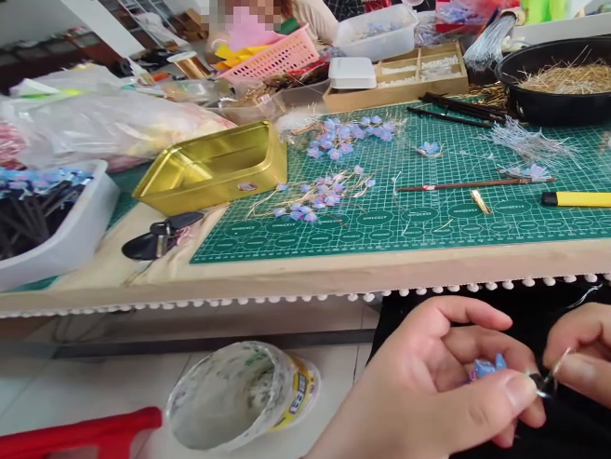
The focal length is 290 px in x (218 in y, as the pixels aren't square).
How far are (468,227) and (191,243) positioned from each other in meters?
0.365

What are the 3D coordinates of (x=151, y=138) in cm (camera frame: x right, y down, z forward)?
(-26.0, -22.3, 65.3)

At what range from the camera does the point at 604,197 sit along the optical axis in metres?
0.222

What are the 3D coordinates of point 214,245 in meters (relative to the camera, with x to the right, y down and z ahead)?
(-0.105, 0.025, 0.447)

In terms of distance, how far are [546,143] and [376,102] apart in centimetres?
36.5

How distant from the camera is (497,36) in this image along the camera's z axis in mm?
380

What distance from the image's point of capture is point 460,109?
446 millimetres

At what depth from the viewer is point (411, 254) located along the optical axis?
0.949ft

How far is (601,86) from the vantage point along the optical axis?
29.1cm

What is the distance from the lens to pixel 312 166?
1.625 ft

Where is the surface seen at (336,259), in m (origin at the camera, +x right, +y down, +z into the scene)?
(0.035, 0.043, 0.326)

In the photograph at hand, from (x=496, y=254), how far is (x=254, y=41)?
2.475 ft

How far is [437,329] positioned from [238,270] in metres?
0.280

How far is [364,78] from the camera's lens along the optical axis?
1.730 feet

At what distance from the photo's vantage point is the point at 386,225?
1.112 ft

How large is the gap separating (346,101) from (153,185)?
0.397 m

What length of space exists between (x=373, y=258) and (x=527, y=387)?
210 mm

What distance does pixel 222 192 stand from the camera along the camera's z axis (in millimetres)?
518
